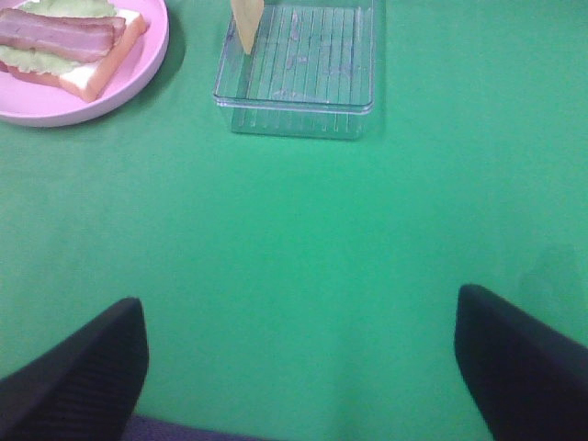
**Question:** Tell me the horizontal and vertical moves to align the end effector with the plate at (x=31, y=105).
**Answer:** left 23.8 centimetres, then up 0.4 centimetres

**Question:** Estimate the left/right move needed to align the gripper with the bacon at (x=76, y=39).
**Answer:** left 19.7 centimetres

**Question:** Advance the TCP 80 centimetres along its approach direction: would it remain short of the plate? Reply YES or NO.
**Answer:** NO

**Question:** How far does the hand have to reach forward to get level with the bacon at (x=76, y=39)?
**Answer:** 36.6 centimetres

